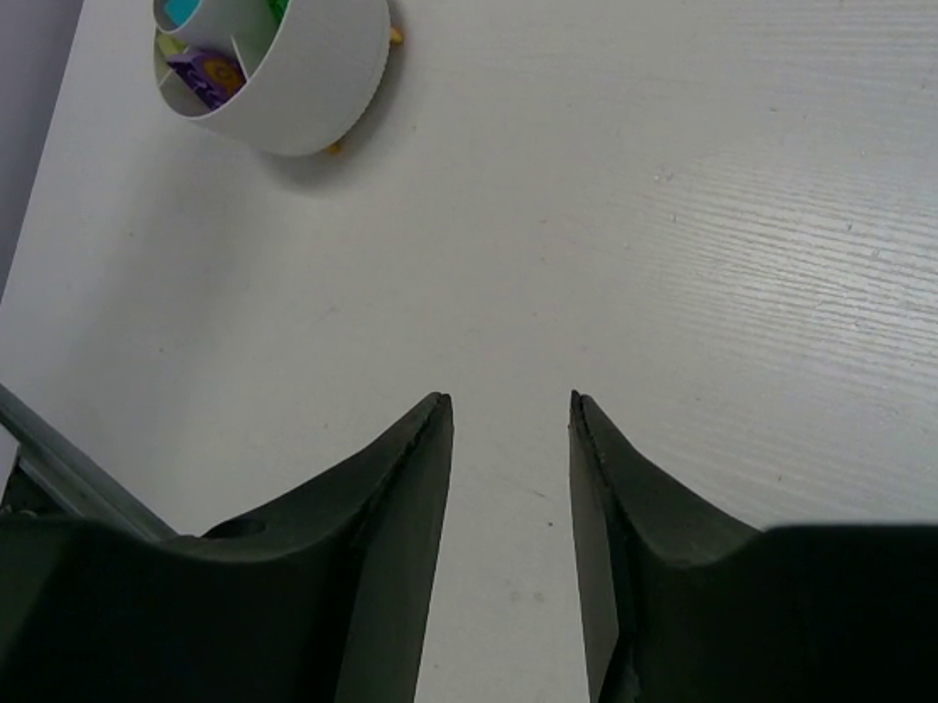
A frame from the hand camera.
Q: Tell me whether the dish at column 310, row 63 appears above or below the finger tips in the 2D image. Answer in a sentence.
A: In the 2D image, the dish at column 310, row 63 is above the finger tips.
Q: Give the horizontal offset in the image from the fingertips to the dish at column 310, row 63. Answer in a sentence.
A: The left/right gap between the gripper fingers and the dish at column 310, row 63 measures 13.2 cm to the left.
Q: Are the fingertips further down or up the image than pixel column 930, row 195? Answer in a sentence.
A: In the image, the fingertips appear further down.
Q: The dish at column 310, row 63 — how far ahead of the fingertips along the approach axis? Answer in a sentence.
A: Measured along the approach axis, the fingertips are short of the dish at column 310, row 63 by 29.2 cm.
